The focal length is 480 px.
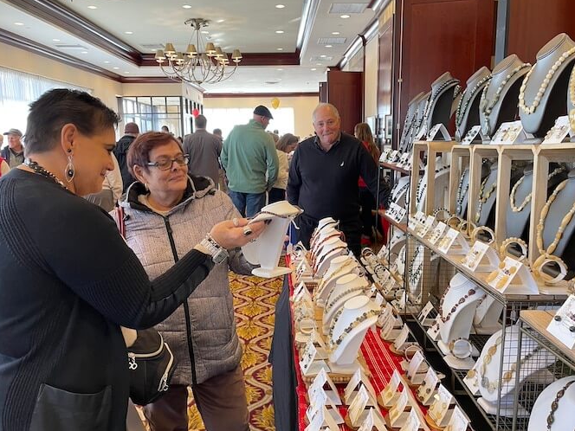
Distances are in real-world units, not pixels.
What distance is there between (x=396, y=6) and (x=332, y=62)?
279 inches

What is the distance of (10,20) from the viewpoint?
21.4 ft

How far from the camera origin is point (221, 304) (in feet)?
5.21

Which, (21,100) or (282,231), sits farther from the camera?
(21,100)

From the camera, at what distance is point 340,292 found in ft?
5.11

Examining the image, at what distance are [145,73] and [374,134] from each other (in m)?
8.37

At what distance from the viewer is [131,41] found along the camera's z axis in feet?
30.4

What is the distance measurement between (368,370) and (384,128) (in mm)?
3899

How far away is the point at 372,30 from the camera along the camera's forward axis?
6490 millimetres

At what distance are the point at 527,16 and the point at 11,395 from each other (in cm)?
220

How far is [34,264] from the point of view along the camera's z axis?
95 centimetres

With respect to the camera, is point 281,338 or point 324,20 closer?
point 281,338

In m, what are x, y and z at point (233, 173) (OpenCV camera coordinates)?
(-0.60, -0.46, 5.36)

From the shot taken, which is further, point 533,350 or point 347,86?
point 347,86

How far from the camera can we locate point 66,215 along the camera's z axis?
953 millimetres

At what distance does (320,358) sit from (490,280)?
605mm

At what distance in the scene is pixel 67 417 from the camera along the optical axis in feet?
3.31

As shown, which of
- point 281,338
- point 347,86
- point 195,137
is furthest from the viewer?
point 347,86

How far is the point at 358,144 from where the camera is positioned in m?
3.11

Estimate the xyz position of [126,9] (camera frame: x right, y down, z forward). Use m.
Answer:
(-2.29, -2.93, 6.92)

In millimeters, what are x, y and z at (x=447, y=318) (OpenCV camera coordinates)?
(472, 306, 1428)

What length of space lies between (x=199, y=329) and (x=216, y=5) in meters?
6.21

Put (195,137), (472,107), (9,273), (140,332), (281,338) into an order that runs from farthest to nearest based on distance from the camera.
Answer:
(195,137) → (281,338) → (472,107) → (140,332) → (9,273)
